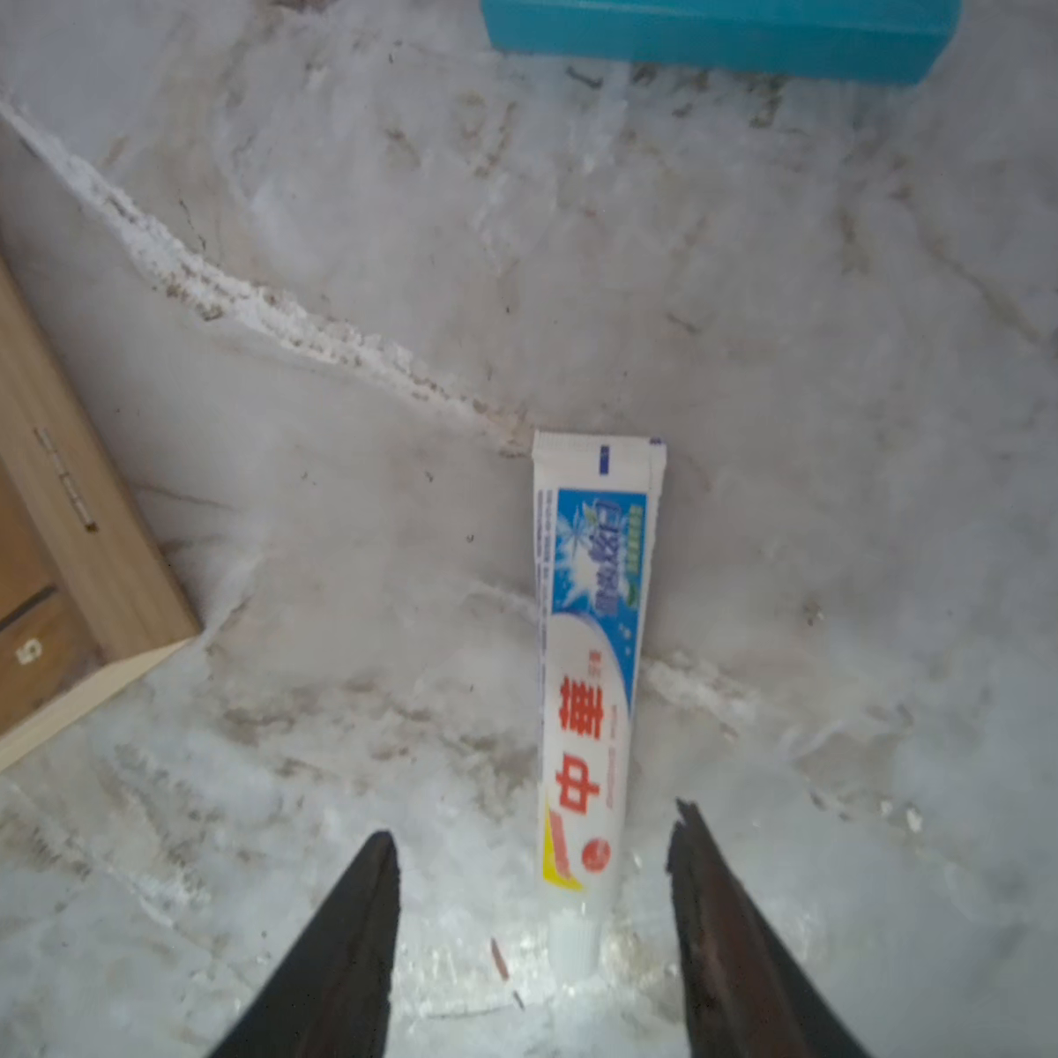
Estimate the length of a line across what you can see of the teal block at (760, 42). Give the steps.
Actual span ≈ 8.9 cm
Edge pixels: (491, 42), (949, 42)
Span in the image = 949 - 491 = 458 px
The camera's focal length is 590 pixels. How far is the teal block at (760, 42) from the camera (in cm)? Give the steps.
Depth = focal length · actual span / span in the image = 590 · 8.9 / 458 = 11.5 cm
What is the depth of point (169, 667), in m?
0.151
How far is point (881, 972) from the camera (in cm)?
12.9
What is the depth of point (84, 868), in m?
0.158
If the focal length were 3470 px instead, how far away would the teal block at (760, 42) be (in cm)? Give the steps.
Depth = focal length · actual span / span in the image = 3470 · 8.9 / 458 = 67.4 cm
